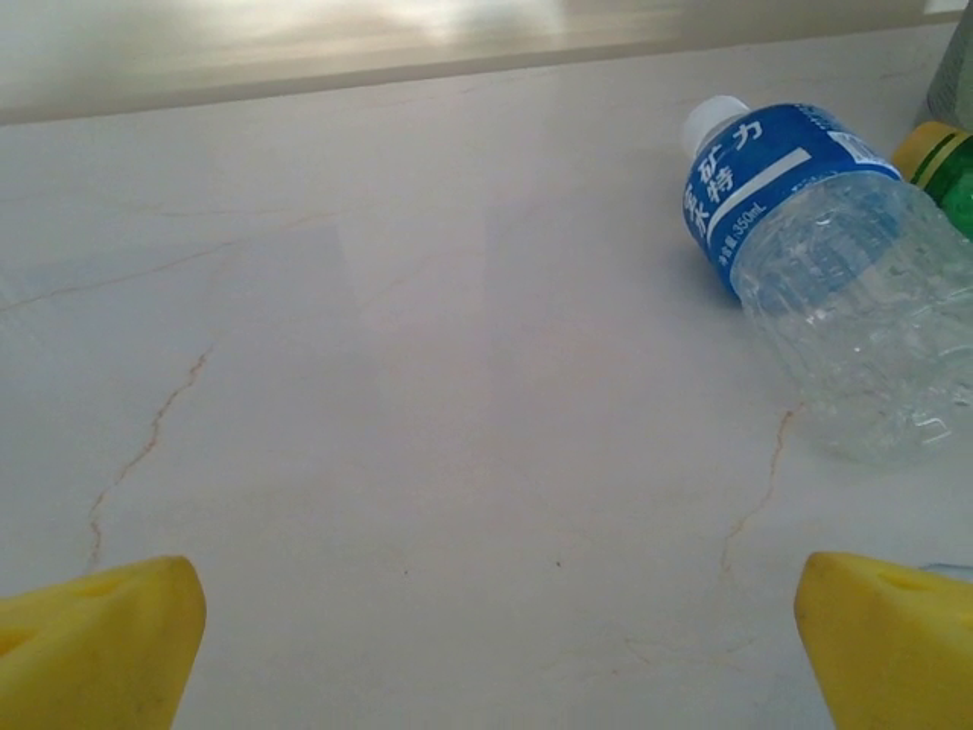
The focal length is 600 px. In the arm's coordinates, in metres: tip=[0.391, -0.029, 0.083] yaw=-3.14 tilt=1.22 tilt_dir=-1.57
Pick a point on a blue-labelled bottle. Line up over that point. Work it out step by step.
Blue-labelled bottle: pixel (846, 266)
Where the gripper would land: (501, 708)
Error right in the image ≈ 0.112 m
Error up in the image ≈ 0.116 m
Image right, in the arm's axes = (cos(yaw), sin(yaw)) = (cos(-3.14), sin(-3.14)) = (-1.000, -0.002)
Image up, in the arm's axes = (-sin(yaw), cos(yaw)) = (0.002, -1.000)
Move = error right × image right + error up × image up = 0.112 × (-1.000, -0.002) + 0.116 × (0.002, -1.000) = (-0.112, -0.116) m
Target = tip + move = (0.391, -0.029) + (-0.112, -0.116) = (0.279, -0.145) m
Distance to move = √((-0.112)² + (-0.116)²) = 0.161 m
Lined up to begin with (within 0.02 m)? 0.161 ≥ 0.02, so no
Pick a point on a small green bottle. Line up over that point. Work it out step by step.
Small green bottle: pixel (934, 158)
Where the gripper would land: (501, 708)
Error right in the image ≈ 0.175 m
Error up in the image ≈ 0.184 m
Image right, in the arm's axes = (cos(yaw), sin(yaw)) = (cos(-3.14), sin(-3.14)) = (-1.000, -0.002)
Image up, in the arm's axes = (-sin(yaw), cos(yaw)) = (0.002, -1.000)
Move = error right × image right + error up × image up = 0.175 × (-1.000, -0.002) + 0.184 × (0.002, -1.000) = (-0.175, -0.184) m
Target = tip + move = (0.391, -0.029) + (-0.175, -0.184) = (0.216, -0.213) m
Distance to move = √((-0.175)² + (-0.184)²) = 0.254 m
Lined up to begin with (within 0.02 m)? 0.254 ≥ 0.02, so no
